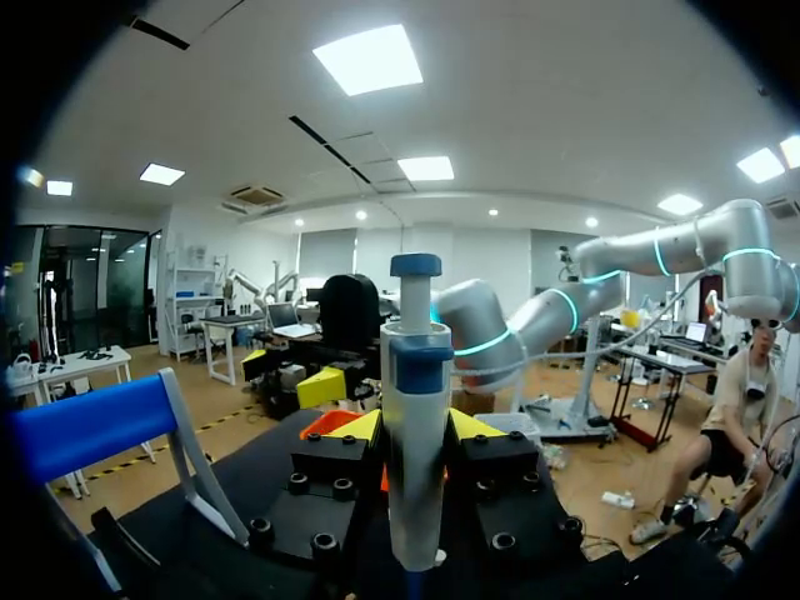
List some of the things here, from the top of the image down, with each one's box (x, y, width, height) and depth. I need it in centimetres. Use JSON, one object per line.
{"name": "black office chair", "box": [319, 274, 63, 77], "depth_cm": 29.3}
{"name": "laptop", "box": [268, 302, 48, 37], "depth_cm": 220.1}
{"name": "black office chair", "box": [180, 314, 24, 50], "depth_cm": 308.2}
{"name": "white table", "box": [200, 315, 66, 71], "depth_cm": 248.5}

